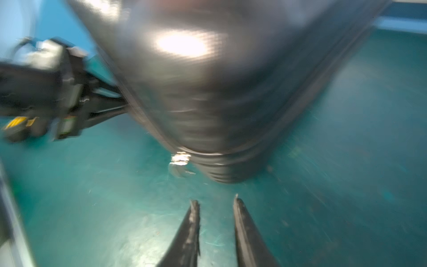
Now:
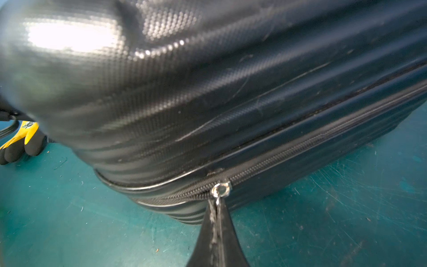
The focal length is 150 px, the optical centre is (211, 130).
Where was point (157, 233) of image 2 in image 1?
[158, 218]
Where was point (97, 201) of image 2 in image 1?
[103, 185]
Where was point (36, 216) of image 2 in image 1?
[49, 194]
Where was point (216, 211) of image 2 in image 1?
moved
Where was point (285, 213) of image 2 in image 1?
[273, 209]
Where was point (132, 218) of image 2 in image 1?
[135, 202]
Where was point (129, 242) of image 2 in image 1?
[133, 224]
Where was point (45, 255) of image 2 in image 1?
[61, 229]
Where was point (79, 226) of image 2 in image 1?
[89, 206]
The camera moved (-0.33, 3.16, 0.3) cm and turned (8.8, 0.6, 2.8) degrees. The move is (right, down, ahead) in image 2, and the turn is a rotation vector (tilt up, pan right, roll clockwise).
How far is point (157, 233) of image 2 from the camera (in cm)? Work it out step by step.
In image 1: (158, 218)
Lens distortion: small, but non-square pixels can throw off triangulation
Depth by eye ≈ 19.8 cm
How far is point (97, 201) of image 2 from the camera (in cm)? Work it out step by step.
In image 1: (103, 185)
Lens distortion: small
Without the rotation = (103, 185) rotated by (-8.8, -0.6, -2.8) degrees = (96, 219)
Parallax in y = 219 - 201 = 18 px
Pixels from centre = 219 - 130 = 89 px
Depth = (focal length · move down - pixels from centre · move ahead) / parallax = (150 · 3.16 - 89 · 0.3) / 18 = (474 - 26.7) / 18 = 447.3 / 18 = 24.9 cm
